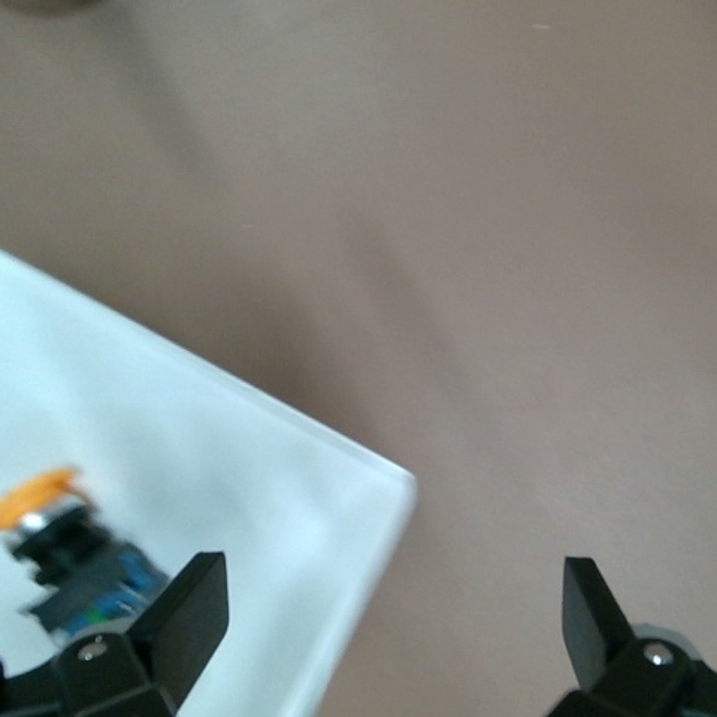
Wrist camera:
Operator: Is the button at (50,541) inside 32 centimetres of the manipulator's finger tips?
Robot: Yes.
